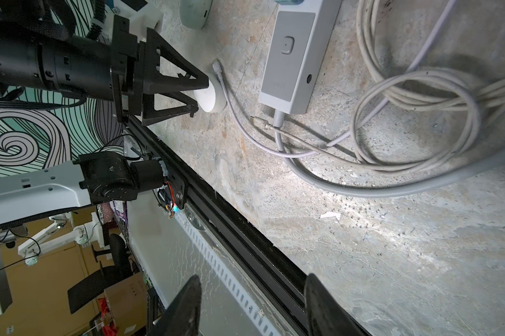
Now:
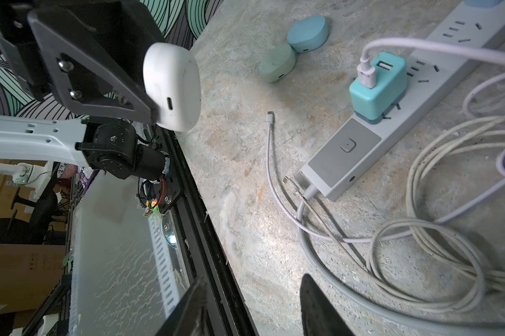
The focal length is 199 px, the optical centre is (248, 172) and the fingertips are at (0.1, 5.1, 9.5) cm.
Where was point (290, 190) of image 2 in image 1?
[262, 127]
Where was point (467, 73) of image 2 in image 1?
out of view
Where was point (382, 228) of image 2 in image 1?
[355, 112]
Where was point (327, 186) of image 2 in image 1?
[287, 102]
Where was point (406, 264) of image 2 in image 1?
[395, 134]
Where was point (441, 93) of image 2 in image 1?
out of view
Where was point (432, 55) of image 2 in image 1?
out of view
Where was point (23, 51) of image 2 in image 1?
out of view
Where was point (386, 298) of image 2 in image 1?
[387, 177]
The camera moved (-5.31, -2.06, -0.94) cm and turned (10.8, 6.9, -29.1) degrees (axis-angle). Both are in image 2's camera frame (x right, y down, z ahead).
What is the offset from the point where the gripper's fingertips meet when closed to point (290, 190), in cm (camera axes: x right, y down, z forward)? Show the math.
In image 1: (262, 127)
Lens distortion: small
Without the rotation = (262, 127) rotated by (-10.8, -6.9, 29.1) degrees = (249, 170)
Shift in x = 249 − 290 = -41 px
Pixels from centre = 249 − 248 = 1 px
Depth = (focal length × move right − pixels from centre × move ahead) ÷ shift = (199 × (-5.31) − 1 × (-0.94)) ÷ (-41) = (-1056.69 − (-0.94)) ÷ (-41) = -1055.75 ÷ (-41) = 25.8 cm
Right of the camera = (x − centre x) × depth ÷ focal length = (290 − 248) × 25.8 ÷ 199 = 5.4 cm
Down from the camera = (y − centre y) × depth ÷ focal length = (190 − 172) × 25.8 ÷ 199 = 2.3 cm
From the fingertips = (right, down, depth) − fingertips = (5.4, 2.3, 25.8) − (0.1, 5.1, 9.5) = (5.3, -2.8, 16.3) cm
Between the fingers? no
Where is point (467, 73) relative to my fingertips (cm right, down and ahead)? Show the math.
In image 1: out of view, so can't triangulate
Estimated depth ≈ 18.5 cm
Right of the camera ≈ 20.5 cm
Down from the camera ≈ -8.7 cm
From the fingertips = (right, down, depth) − fingertips = (20.5, -8.7, 18.5) − (0.1, 5.1, 9.5) = (20.4, -13.8, 9.0) cm
Between the fingers? no
